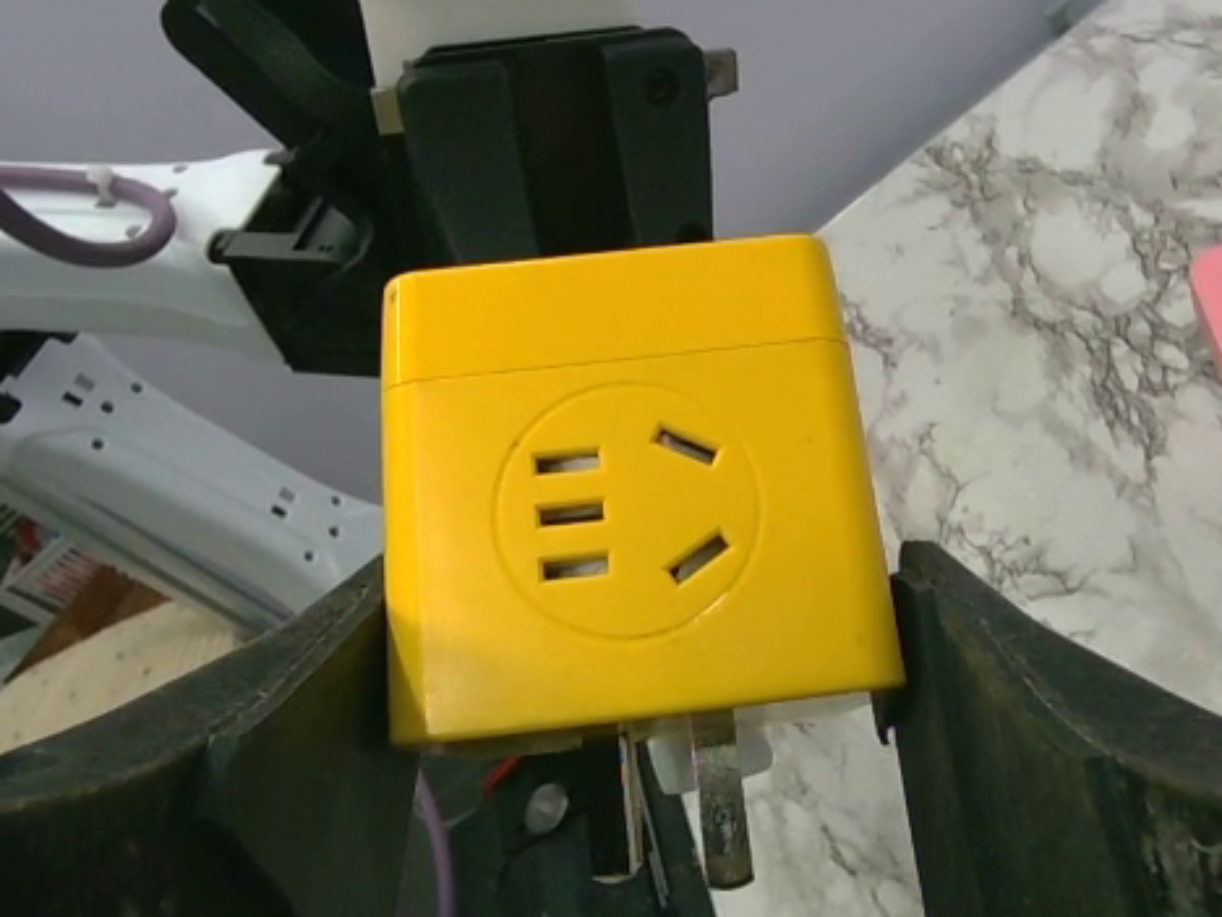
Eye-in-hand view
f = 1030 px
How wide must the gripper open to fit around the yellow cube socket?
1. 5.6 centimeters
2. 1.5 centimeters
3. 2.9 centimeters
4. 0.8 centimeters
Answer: 1
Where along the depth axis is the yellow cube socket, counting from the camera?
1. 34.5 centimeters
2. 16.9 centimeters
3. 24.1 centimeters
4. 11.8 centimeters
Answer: 4
